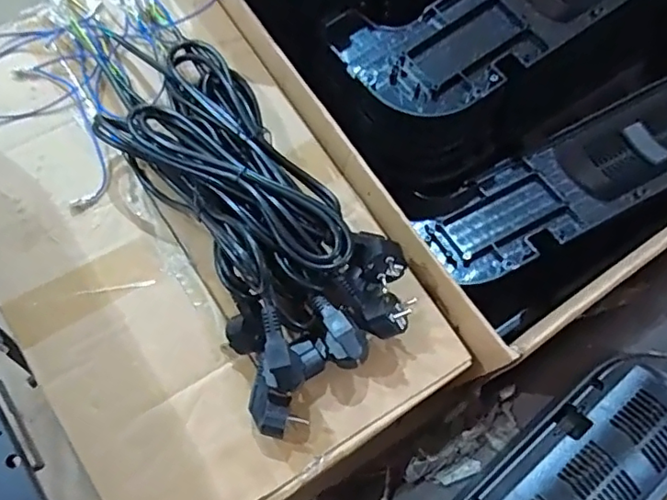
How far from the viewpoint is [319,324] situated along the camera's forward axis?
1.588 feet

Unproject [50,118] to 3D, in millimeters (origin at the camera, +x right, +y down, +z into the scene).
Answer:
(-284, -128, 562)

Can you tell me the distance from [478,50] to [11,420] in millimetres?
538

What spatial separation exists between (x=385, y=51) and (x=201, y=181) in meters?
0.24

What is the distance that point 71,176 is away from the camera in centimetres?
54.1

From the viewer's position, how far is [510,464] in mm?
505

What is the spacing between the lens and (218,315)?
51.4 cm

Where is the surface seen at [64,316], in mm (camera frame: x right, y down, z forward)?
(-246, 62, 490)

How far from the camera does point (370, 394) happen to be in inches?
19.51

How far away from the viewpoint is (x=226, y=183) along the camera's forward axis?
49.7 cm

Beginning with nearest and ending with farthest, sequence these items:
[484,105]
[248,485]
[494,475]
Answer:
[248,485] < [494,475] < [484,105]

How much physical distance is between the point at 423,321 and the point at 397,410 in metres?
0.09

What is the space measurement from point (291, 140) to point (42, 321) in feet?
0.96

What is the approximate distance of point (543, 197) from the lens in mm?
617

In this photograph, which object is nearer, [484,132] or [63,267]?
[63,267]

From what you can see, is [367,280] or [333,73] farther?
[333,73]

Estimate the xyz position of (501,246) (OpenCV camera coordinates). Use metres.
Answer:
(0.167, 0.001, 0.595)

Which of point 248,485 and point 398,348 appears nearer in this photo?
point 248,485

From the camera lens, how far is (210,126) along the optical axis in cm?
54.7

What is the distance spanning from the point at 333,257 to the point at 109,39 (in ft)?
1.10

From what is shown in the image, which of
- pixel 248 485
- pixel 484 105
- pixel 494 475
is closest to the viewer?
pixel 248 485

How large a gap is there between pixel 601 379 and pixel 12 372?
630 mm

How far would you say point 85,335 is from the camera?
487 mm
